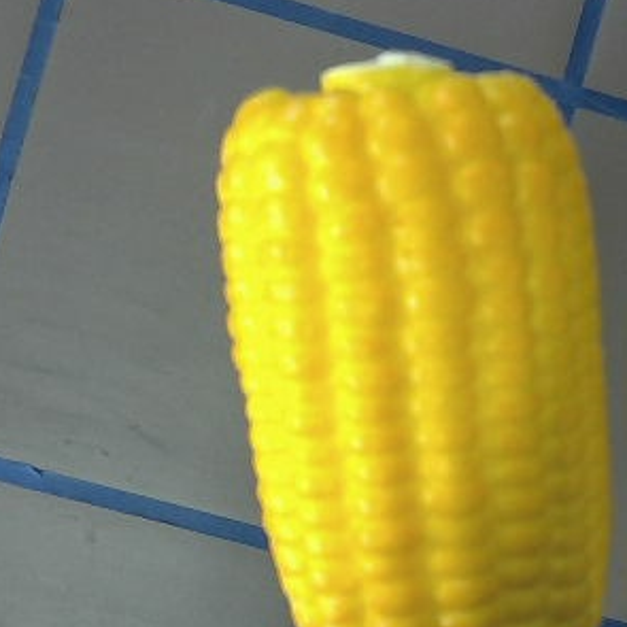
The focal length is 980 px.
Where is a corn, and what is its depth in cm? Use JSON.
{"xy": [409, 245], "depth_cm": 11.4}
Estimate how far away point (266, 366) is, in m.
0.123
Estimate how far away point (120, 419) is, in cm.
45.1
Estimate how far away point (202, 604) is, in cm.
45.5
